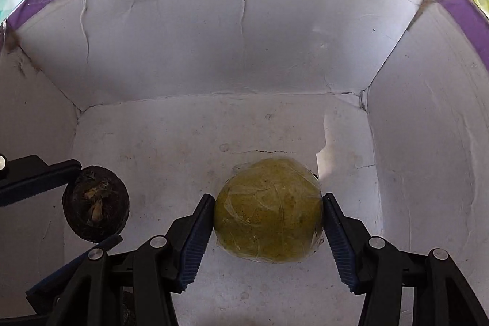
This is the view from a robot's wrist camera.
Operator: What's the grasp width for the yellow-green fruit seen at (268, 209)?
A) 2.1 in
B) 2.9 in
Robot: A) 2.1 in
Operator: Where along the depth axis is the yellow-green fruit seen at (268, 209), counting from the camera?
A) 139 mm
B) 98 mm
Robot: B) 98 mm
